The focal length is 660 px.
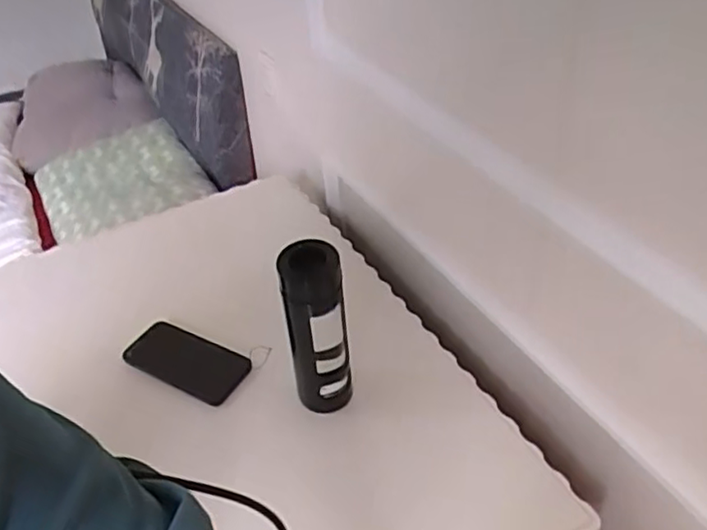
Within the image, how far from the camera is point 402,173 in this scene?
1042 millimetres

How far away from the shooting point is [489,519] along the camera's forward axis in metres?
0.70

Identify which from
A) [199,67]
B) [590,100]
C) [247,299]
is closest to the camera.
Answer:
[590,100]

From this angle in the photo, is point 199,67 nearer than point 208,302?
No

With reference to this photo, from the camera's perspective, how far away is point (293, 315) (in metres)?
0.69

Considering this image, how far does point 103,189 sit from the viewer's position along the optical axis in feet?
5.50

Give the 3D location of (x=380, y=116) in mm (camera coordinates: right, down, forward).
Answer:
(40, -224, 991)

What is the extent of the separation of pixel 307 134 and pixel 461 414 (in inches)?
27.13

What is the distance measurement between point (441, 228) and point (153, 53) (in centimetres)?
126.2

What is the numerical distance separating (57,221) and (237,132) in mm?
523

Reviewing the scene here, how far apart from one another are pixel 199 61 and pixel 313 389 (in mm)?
1072

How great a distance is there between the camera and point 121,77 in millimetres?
2216

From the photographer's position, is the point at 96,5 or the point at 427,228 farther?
the point at 96,5

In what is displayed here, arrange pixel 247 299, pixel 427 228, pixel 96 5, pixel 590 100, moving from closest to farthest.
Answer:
pixel 590 100 → pixel 427 228 → pixel 247 299 → pixel 96 5

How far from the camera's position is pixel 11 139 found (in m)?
2.00

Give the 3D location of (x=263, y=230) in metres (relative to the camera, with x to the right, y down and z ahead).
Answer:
(-0.165, -0.064, 1.191)

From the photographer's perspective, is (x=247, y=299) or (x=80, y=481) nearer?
(x=80, y=481)

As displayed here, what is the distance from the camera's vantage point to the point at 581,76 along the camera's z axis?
0.66 m

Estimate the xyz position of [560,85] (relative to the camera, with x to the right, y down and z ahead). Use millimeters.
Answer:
(212, -184, 688)

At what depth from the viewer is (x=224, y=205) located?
4.141 feet

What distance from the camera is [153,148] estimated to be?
5.924 feet

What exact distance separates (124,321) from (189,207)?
28.4 centimetres

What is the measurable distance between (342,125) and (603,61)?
1.835 feet
